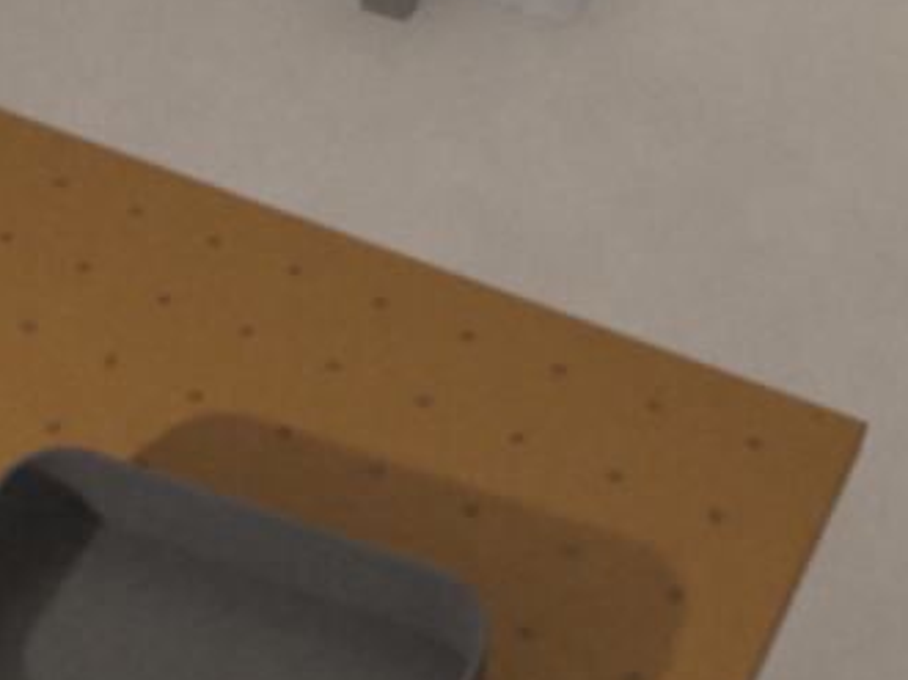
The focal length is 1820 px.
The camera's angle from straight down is 44 degrees.
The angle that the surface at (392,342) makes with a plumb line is 90 degrees.
